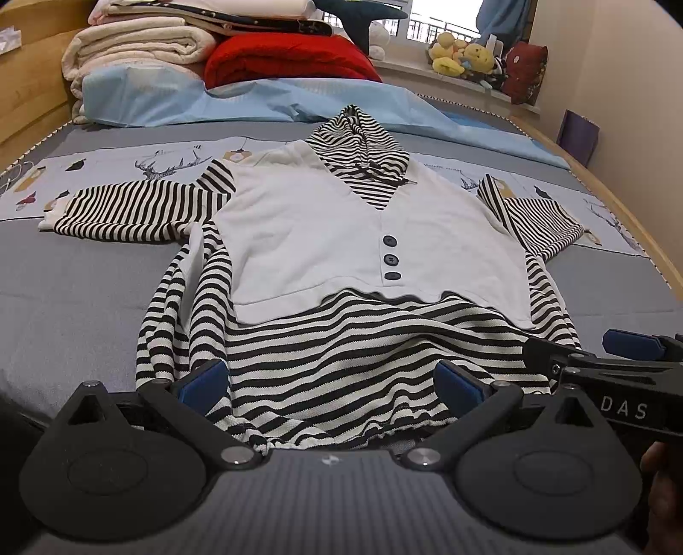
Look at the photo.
Does the gap between the lens and the surface at [452, 39] exceed 2 m?

no

If you measured straight from the surface at [452, 39] to the surface at [290, 172] with a ruler, what would you get?

1.409 m

In this image, which is closer: the surface at [290, 172] or the surface at [242, 83]?

the surface at [290, 172]

